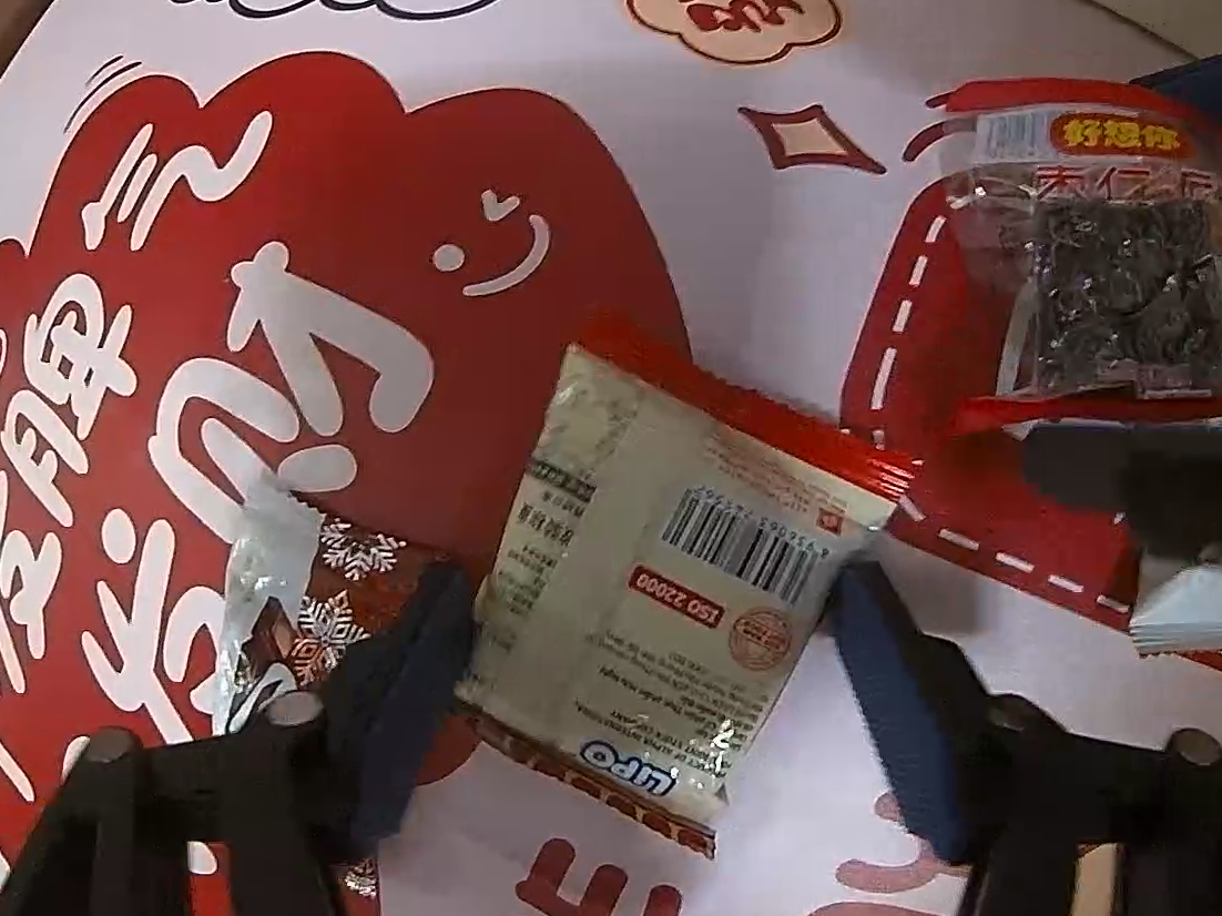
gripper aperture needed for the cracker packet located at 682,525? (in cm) About 6.0 centimetres across.
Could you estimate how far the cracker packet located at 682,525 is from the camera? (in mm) The cracker packet located at 682,525 sits about 120 millimetres away.
